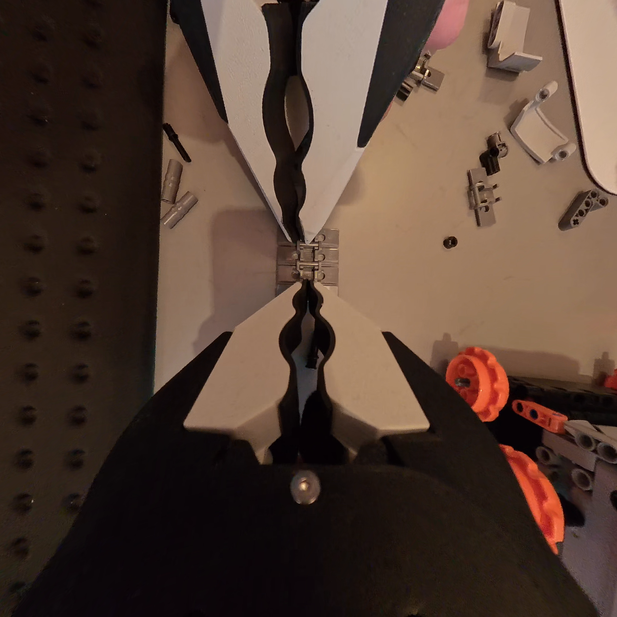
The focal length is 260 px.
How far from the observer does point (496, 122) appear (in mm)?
175

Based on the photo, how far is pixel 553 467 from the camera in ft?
0.40

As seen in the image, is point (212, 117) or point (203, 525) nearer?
point (203, 525)

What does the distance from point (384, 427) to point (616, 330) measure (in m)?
0.23

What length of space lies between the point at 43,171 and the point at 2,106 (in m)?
0.04

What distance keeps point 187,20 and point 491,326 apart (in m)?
0.22

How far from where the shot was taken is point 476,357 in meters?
0.14

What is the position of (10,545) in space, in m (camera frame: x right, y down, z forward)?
(-0.146, 0.116, 0.126)

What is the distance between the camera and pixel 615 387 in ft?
0.55

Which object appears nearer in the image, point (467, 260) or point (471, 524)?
point (471, 524)

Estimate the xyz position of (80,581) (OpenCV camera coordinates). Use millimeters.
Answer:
(-34, 41, 38)

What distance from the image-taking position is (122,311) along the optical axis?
5.43 inches

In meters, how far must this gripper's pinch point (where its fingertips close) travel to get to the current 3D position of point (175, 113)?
0.13

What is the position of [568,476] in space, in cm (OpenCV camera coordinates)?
(11.6, 7.4, 11.5)

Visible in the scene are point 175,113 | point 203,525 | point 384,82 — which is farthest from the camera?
point 175,113

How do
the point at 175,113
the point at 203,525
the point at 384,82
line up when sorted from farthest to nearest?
1. the point at 175,113
2. the point at 384,82
3. the point at 203,525

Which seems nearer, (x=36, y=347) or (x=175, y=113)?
(x=36, y=347)

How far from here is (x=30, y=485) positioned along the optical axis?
0.13m

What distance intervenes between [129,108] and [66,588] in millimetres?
190

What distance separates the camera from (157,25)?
0.492 ft

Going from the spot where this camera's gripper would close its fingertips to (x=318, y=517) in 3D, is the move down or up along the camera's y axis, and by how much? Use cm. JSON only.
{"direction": "down", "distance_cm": 5.2}

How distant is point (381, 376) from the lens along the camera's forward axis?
0.08 meters

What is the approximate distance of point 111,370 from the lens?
0.443 ft

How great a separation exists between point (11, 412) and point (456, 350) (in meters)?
0.25

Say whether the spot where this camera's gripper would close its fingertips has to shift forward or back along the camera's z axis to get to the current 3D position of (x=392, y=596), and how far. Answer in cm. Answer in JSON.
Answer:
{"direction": "back", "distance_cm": 11.5}

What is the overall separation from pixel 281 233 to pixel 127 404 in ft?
0.42

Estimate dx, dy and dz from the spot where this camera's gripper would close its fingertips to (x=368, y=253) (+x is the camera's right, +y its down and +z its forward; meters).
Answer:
(0.038, -0.021, 0.014)
